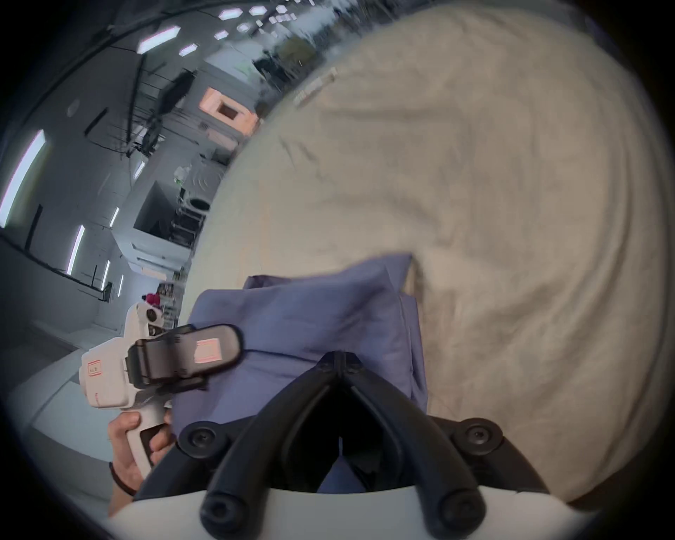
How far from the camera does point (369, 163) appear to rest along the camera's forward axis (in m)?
0.165

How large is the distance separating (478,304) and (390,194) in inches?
3.91

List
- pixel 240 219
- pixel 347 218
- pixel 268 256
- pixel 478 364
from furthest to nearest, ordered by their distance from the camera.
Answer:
1. pixel 240 219
2. pixel 268 256
3. pixel 347 218
4. pixel 478 364

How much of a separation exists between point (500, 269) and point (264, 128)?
2.661ft

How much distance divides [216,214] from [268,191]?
1.754ft

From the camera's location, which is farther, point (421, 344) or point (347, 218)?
point (347, 218)

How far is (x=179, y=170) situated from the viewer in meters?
2.071

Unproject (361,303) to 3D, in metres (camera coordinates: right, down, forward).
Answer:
(0.015, 0.021, 0.124)

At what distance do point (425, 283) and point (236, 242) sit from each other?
370 millimetres

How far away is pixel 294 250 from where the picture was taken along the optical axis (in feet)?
0.684

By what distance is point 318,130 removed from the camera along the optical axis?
0.254 meters

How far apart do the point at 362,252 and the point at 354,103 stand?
22.4 cm

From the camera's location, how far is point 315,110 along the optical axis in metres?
0.293

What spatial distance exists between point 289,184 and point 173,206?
8.392 meters

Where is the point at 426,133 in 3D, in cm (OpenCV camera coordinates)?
(7.3, -11.2, 12.9)

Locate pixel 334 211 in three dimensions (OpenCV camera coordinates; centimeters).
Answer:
(-0.3, -5.5, 18.1)

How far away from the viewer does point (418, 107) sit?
5.47 inches

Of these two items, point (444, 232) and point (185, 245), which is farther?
point (185, 245)

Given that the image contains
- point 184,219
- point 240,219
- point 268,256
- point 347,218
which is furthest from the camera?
point 184,219

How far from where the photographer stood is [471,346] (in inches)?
3.38

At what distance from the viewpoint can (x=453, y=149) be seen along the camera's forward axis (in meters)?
0.112

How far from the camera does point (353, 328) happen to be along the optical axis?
125 millimetres

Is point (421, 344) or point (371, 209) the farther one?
point (371, 209)
